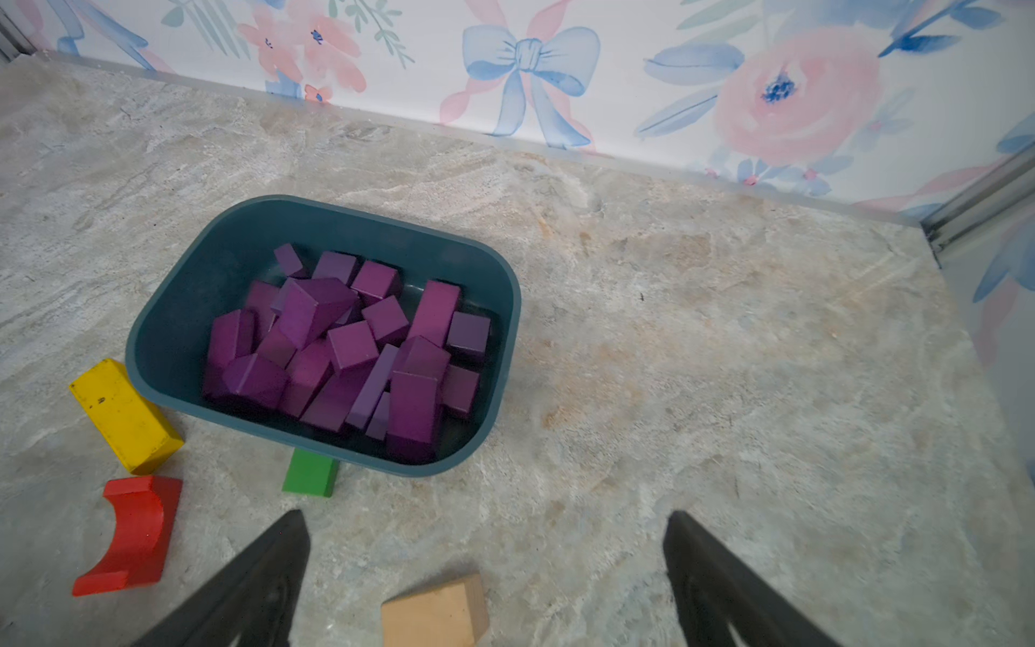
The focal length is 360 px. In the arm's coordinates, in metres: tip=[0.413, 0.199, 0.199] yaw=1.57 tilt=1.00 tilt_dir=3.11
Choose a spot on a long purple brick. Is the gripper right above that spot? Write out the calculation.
Long purple brick: pixel (329, 410)
Where the gripper would land: (483, 545)
Error right in the picture: about -0.113 m
Error up in the picture: about 0.078 m
Picture right, in the arm's axes = (cos(yaw), sin(yaw)) = (cos(1.57), sin(1.57)) = (0.001, 1.000)
Picture up, in the arm's axes = (-sin(yaw), cos(yaw)) = (-1.000, 0.001)
Move = error right * picture right + error up * picture up = -0.113 * (0.001, 1.000) + 0.078 * (-1.000, 0.001) = (-0.078, -0.113) m
Target = tip + move = (0.413, 0.199) + (-0.078, -0.113) = (0.335, 0.086) m
Distance to move = sqrt((-0.078)^2 + (-0.113)^2) = 0.137 m
Lined up (within 0.02 m)? 0.137 >= 0.02, so no
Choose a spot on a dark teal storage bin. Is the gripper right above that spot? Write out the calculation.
Dark teal storage bin: pixel (228, 257)
Where the gripper would land: (483, 545)
Error right in the picture: about -0.204 m
Error up in the picture: about 0.179 m
Picture right, in the arm's axes = (cos(yaw), sin(yaw)) = (cos(1.57), sin(1.57)) = (0.001, 1.000)
Picture up, in the arm's axes = (-sin(yaw), cos(yaw)) = (-1.000, 0.001)
Move = error right * picture right + error up * picture up = -0.204 * (0.001, 1.000) + 0.179 * (-1.000, 0.001) = (-0.179, -0.204) m
Target = tip + move = (0.413, 0.199) + (-0.179, -0.204) = (0.234, -0.005) m
Distance to move = sqrt((-0.179)^2 + (-0.204)^2) = 0.271 m
Lined up (within 0.02 m)? 0.271 >= 0.02, so no
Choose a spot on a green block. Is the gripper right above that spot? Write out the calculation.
Green block: pixel (310, 470)
Where the gripper would land: (483, 545)
Error right in the picture: about -0.119 m
Error up in the picture: about 0.040 m
Picture right, in the arm's axes = (cos(yaw), sin(yaw)) = (cos(1.57), sin(1.57)) = (0.001, 1.000)
Picture up, in the arm's axes = (-sin(yaw), cos(yaw)) = (-1.000, 0.001)
Move = error right * picture right + error up * picture up = -0.119 * (0.001, 1.000) + 0.040 * (-1.000, 0.001) = (-0.040, -0.119) m
Target = tip + move = (0.413, 0.199) + (-0.040, -0.119) = (0.373, 0.080) m
Distance to move = sqrt((-0.040)^2 + (-0.119)^2) = 0.126 m
Lined up (within 0.02 m)? 0.126 >= 0.02, so no
